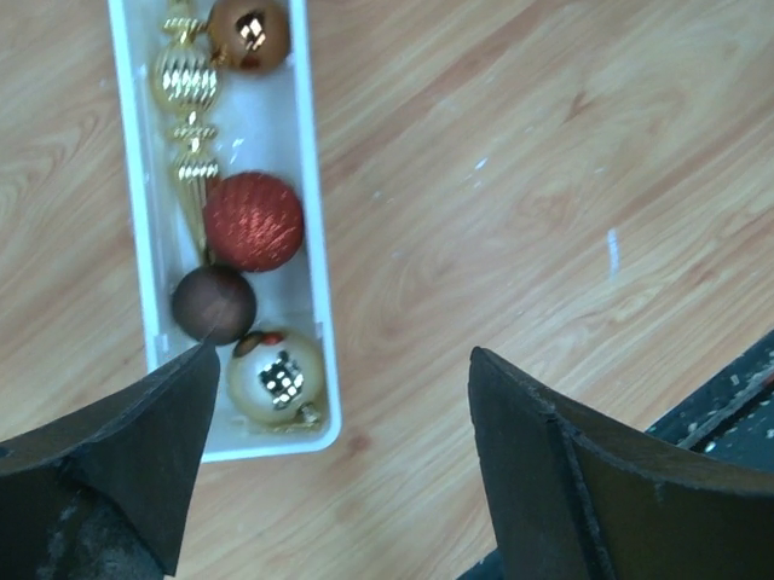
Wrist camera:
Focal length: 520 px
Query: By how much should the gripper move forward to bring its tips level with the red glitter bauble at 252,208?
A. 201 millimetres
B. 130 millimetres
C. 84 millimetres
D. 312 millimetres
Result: B.
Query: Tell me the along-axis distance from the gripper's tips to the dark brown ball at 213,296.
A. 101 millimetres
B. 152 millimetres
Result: A.
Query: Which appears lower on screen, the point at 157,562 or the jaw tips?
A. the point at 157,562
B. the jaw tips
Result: A.
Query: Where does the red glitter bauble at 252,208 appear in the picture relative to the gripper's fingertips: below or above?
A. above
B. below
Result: A.
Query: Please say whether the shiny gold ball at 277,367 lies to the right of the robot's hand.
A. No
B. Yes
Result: A.
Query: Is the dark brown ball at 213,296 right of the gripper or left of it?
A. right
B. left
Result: B.
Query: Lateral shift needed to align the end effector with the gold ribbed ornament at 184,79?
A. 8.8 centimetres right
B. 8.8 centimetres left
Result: B.
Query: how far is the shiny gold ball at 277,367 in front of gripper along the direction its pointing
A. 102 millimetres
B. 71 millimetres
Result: B.
